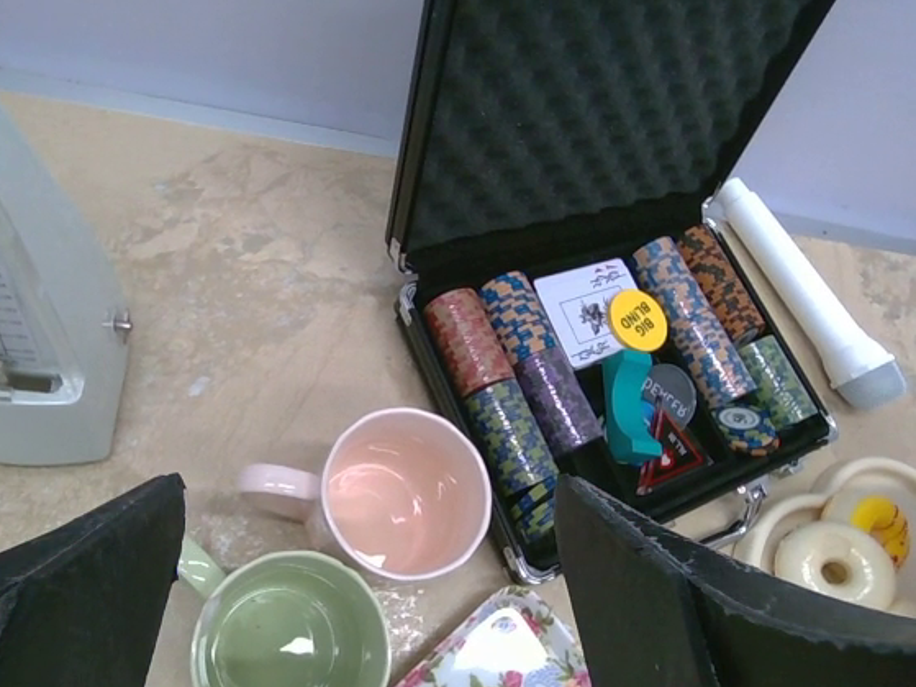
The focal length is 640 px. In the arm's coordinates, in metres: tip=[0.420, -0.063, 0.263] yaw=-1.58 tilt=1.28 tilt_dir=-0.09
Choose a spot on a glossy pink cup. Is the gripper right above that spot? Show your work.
Glossy pink cup: pixel (400, 494)
Spot straight below the gripper: (276, 598)
Error right in the image ≈ 0.072 m
Error up in the image ≈ 0.065 m
Image right, in the arm's axes = (cos(yaw), sin(yaw)) = (cos(-1.58), sin(-1.58)) = (-0.009, -1.000)
Image up, in the arm's axes = (-sin(yaw), cos(yaw)) = (1.000, -0.009)
Move = error right · image right + error up · image up = 0.072 · (-0.009, -1.000) + 0.065 · (1.000, -0.009) = (0.064, -0.073) m
Target = tip + move = (0.420, -0.063) + (0.064, -0.073) = (0.484, -0.136) m
Distance to move = √(0.064² + (-0.073)²) = 0.097 m
Lined up (within 0.02 m)? 0.097 ≥ 0.02, so no
